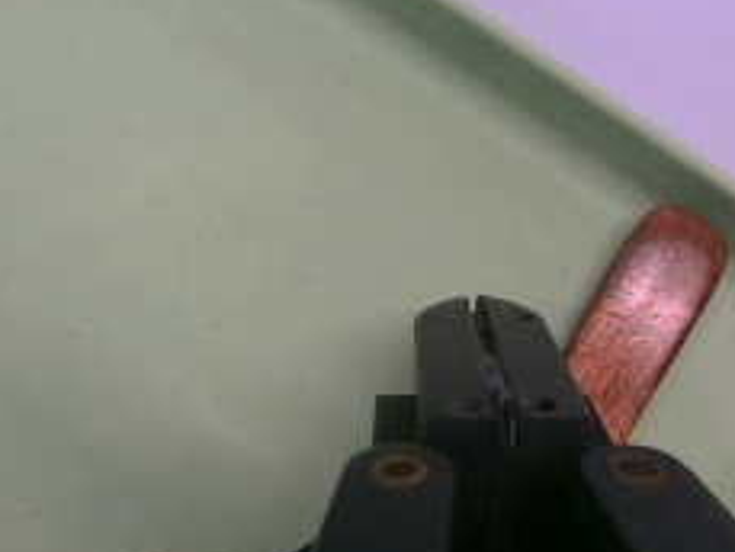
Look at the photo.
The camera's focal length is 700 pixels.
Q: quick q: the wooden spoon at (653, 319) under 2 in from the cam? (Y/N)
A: N
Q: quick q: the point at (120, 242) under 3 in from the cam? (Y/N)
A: N
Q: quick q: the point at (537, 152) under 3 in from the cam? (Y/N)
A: N
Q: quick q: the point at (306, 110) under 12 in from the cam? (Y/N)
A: Y
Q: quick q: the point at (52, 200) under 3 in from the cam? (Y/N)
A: N
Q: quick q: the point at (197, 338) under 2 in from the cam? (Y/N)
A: N
